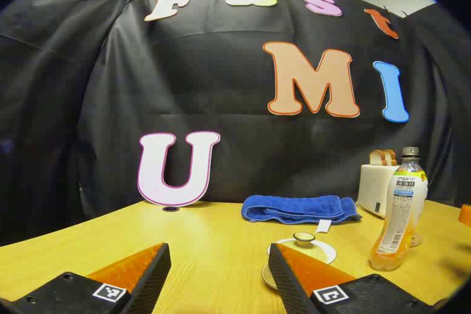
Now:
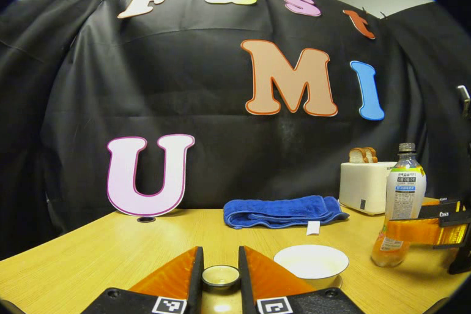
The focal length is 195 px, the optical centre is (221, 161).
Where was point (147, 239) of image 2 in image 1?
[167, 226]
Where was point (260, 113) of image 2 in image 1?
[282, 113]
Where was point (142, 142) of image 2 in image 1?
[171, 138]
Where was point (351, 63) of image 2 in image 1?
[374, 64]
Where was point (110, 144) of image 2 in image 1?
[142, 139]
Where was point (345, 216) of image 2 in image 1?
[358, 218]
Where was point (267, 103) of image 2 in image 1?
[288, 103]
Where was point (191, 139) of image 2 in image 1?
[216, 137]
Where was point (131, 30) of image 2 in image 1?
[159, 33]
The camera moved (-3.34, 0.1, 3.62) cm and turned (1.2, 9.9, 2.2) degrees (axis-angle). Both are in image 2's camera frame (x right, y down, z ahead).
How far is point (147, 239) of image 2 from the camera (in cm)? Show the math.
Same point in image 1: (167, 226)
Lens distortion: too large to triangulate
Depth by eye ≈ 35.2 cm
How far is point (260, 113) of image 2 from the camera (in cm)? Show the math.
Same point in image 1: (282, 113)
Lens distortion: too large to triangulate
Depth by eye ≈ 59.8 cm
